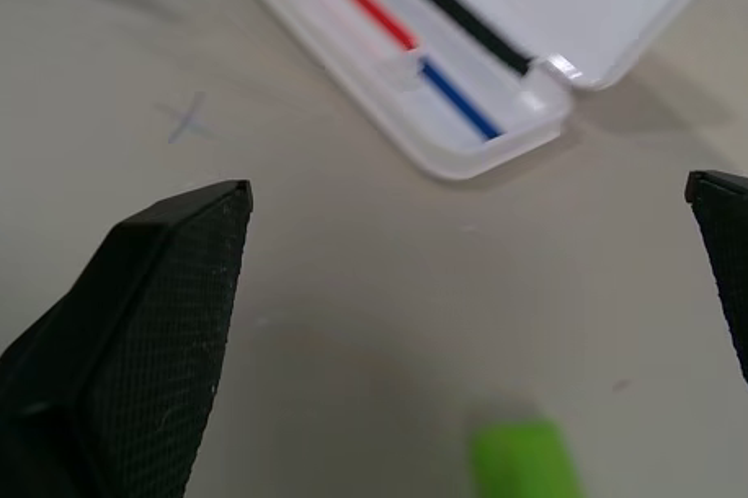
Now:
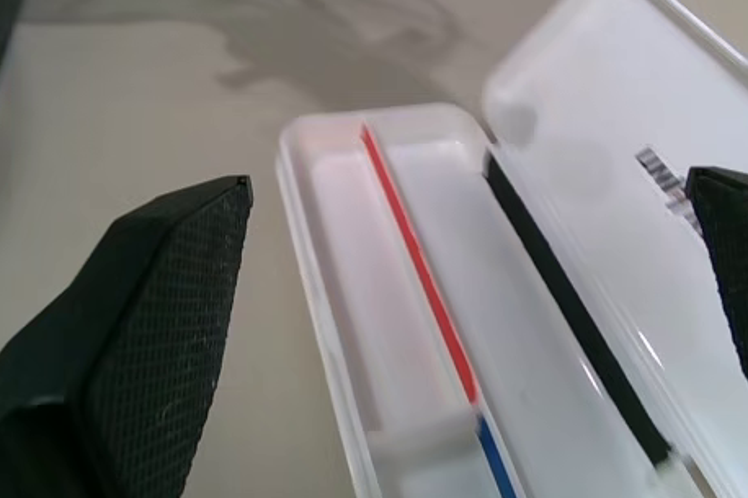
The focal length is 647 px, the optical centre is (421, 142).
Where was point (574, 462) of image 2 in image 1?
[479, 74]
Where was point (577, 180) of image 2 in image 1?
out of view
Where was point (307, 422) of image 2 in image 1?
[315, 73]
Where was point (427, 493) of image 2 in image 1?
[403, 94]
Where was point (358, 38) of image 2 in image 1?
out of view
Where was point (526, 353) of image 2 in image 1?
[434, 32]
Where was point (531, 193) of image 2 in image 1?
out of view
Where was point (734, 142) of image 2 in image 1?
out of view
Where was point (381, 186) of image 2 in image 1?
out of view
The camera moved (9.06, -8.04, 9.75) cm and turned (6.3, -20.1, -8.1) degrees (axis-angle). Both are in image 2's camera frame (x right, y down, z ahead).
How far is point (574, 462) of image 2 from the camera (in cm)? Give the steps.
Same point in image 1: (479, 74)
Lens distortion: small
Without the rotation = (479, 74) rotated by (-6.3, 20.1, 8.1) degrees = (729, 170)
Shift in y = 170 - 462 = -292 px
Pixels from centre = 170 - 142 = 28 px
Depth = (focal length * move down - pixels from centre * move ahead) / shift = (647 * (-8.04) - 28 * 9.75) / (-292) = (-5201.88 - 273) / (-292) = -5474.88 / (-292) = 18.7 cm
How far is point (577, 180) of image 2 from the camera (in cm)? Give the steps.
Same point in image 1: out of view, so can't triangulate
Estimated depth ~ 24.7 cm
